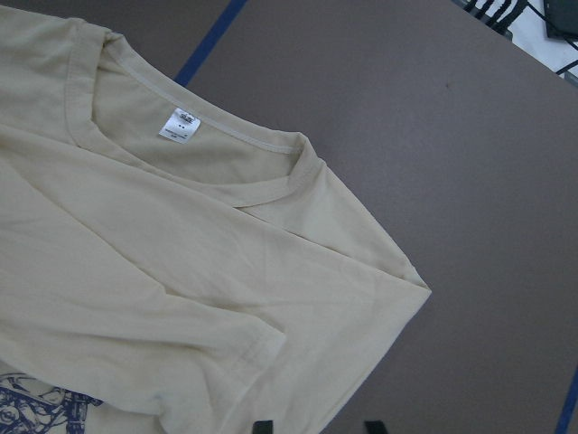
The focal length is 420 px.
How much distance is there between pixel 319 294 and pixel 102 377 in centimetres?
15.2

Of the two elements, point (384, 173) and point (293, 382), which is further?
point (384, 173)

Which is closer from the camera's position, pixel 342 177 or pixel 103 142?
pixel 103 142

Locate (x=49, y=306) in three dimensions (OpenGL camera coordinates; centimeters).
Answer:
(-15.4, -5.5, -26.8)

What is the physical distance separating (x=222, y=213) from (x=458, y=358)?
0.210 m

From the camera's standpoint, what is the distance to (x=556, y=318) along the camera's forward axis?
34.6 centimetres

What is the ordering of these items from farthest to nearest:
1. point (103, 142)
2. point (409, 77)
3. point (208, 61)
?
point (409, 77) → point (208, 61) → point (103, 142)

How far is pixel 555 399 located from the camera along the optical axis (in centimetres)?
33.3

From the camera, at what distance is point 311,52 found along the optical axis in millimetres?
340

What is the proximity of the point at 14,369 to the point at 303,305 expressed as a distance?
18.8cm

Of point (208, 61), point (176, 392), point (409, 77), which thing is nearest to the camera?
point (176, 392)

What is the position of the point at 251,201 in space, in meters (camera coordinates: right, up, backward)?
(-0.028, 0.013, -0.309)

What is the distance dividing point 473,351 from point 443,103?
0.670ft

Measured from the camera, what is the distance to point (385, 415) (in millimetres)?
302

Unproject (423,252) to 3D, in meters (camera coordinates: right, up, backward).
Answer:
(0.105, -0.026, -0.331)

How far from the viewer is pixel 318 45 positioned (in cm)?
34.3

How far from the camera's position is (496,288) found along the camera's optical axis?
13.35 inches

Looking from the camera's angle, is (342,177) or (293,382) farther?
(342,177)

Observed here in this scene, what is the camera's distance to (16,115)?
0.934ft

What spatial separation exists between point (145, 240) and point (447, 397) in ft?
0.817

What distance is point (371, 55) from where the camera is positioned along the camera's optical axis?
35.2cm

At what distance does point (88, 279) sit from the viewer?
0.907ft

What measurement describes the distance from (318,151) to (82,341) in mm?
211
